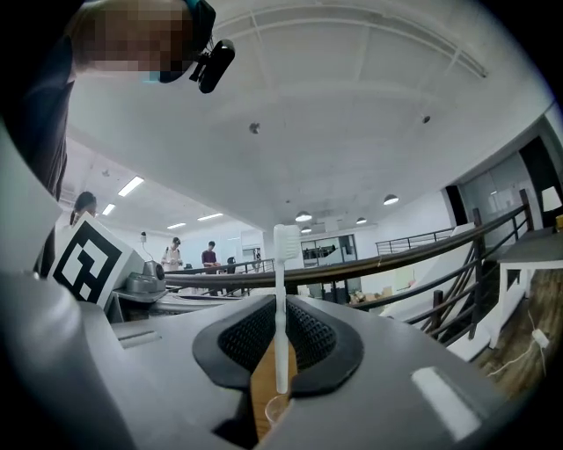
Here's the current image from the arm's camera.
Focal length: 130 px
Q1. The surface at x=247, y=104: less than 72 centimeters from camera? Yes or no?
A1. no

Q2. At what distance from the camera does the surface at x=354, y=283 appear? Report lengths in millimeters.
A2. 6599 millimeters or so.

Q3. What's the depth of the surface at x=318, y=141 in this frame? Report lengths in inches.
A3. 102 inches, roughly.

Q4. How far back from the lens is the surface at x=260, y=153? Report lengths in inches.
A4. That's 110 inches.

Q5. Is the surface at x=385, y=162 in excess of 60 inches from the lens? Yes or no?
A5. yes

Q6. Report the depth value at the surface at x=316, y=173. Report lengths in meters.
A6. About 3.72 meters.

